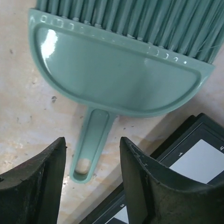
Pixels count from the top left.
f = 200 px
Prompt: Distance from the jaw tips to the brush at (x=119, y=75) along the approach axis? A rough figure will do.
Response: 0.03 metres

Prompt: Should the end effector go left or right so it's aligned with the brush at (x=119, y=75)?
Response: right

